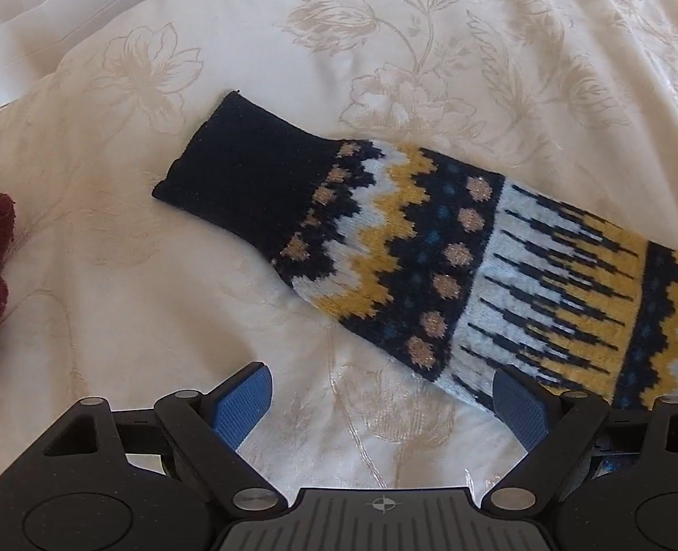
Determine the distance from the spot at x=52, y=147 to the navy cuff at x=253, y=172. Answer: 10.3 centimeters
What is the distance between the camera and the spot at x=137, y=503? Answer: 5.8 centimeters
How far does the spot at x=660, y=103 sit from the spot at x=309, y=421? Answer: 27.2 centimeters
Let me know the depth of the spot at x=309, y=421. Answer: 15.6 centimeters
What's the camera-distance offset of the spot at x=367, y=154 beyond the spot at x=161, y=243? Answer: 2.6 centimeters
